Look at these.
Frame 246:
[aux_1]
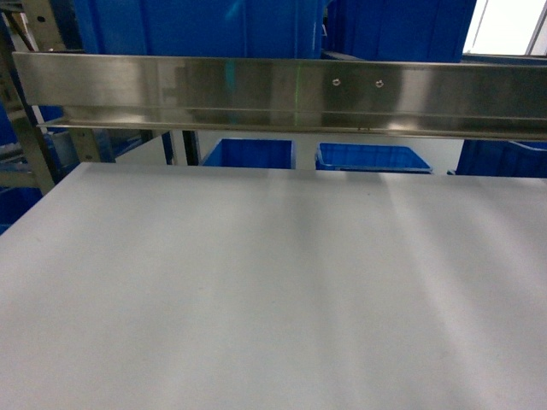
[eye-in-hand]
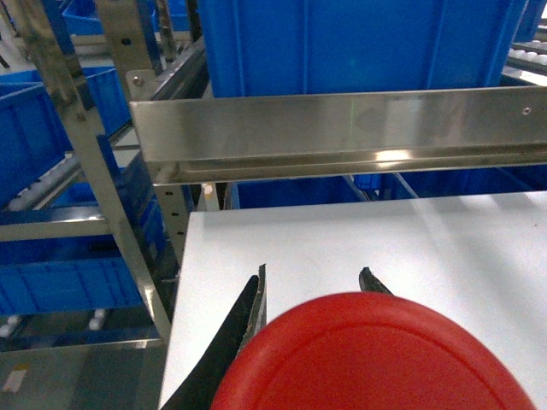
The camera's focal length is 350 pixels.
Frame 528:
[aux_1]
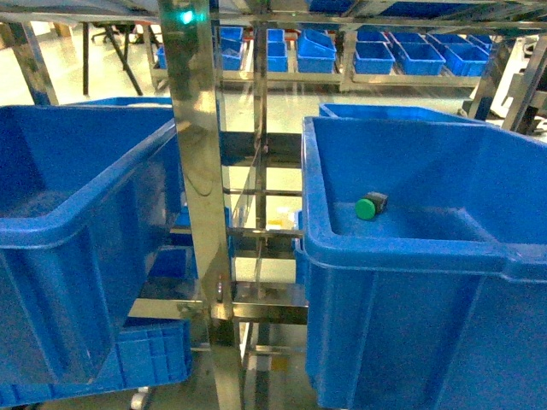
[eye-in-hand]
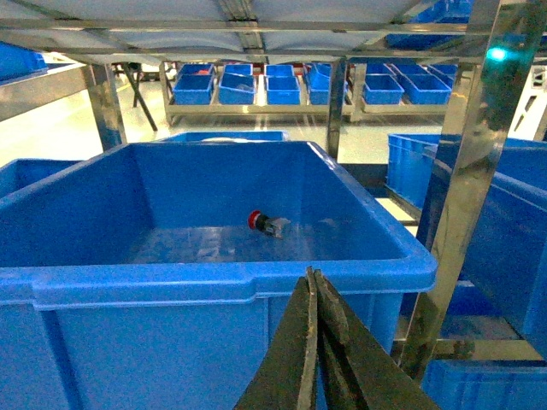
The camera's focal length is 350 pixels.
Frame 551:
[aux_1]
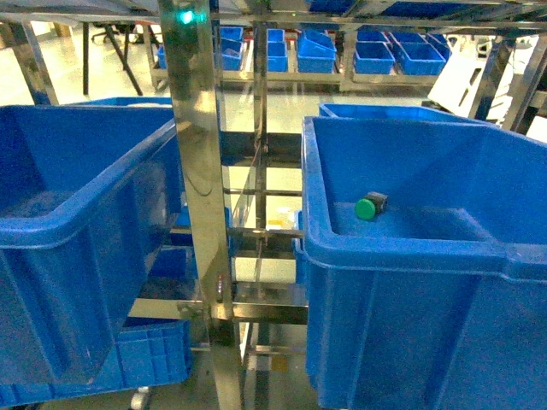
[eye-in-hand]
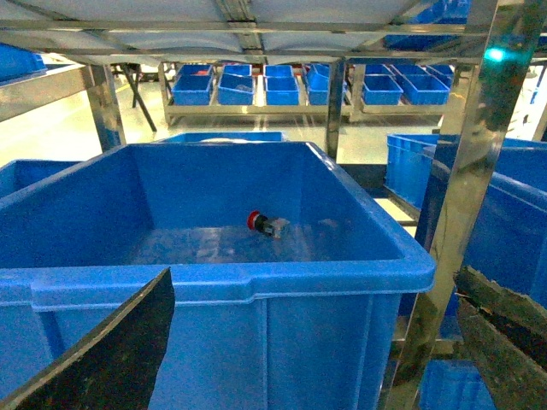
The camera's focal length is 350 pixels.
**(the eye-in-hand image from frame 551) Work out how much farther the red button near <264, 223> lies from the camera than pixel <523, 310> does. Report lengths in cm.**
56.2 centimeters

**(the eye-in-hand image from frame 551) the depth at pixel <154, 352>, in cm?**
9.0 centimeters

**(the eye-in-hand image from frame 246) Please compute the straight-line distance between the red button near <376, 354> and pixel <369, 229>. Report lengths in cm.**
40.5 centimeters

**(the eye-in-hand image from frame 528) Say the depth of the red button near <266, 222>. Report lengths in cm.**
64.1 centimeters

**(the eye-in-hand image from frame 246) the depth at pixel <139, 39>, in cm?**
44.0 centimeters

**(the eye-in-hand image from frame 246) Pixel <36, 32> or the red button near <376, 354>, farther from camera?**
Pixel <36, 32>

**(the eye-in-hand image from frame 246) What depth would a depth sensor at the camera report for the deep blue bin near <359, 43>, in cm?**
35.3 centimeters

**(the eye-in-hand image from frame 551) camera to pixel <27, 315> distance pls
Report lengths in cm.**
19.8 centimeters

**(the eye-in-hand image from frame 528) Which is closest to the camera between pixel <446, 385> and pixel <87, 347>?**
Pixel <87, 347>

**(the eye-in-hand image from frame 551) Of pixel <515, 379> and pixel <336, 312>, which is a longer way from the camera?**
Pixel <336, 312>

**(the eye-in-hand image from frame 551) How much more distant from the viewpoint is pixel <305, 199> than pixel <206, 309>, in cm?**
41.2 centimeters

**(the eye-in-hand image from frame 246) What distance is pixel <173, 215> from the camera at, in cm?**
65.5 centimeters

